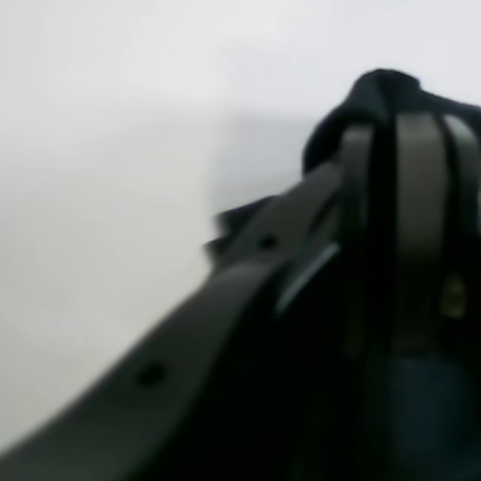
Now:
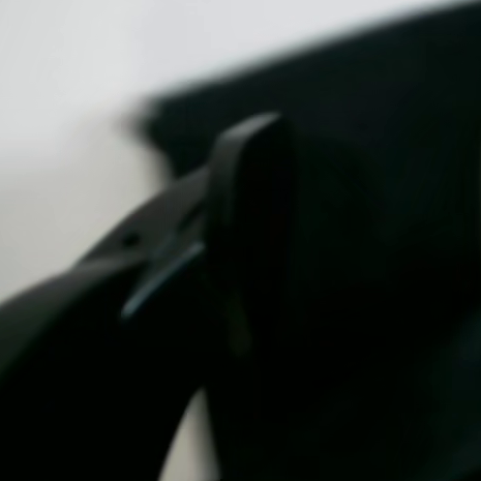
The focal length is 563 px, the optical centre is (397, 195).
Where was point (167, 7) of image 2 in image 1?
out of view
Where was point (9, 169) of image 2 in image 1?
[120, 109]
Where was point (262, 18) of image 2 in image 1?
out of view
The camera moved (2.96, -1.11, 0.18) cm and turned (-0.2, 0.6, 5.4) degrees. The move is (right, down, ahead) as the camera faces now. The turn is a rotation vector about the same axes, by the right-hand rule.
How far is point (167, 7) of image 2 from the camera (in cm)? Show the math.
Match in image 1: out of view, so can't triangulate
Depth by eye ≈ 17.3 cm
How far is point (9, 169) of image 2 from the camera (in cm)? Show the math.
Match in image 1: (120, 109)
Lens distortion: small
Corrected for the turn = (120, 109) rotated by (0.2, -0.6, -5.4) degrees = (106, 133)
Disparity in x = 106 - 9 = 97 px
Pixels from centre = 106 - 397 = -291 px
Depth = (focal length * move right - pixels from centre * move ahead) / disparity = (563 * 2.96 - (-291) * 0.18) / 97 = (1666.48 - (-52.38)) / 97 = 1718.86 / 97 = 17.7 cm
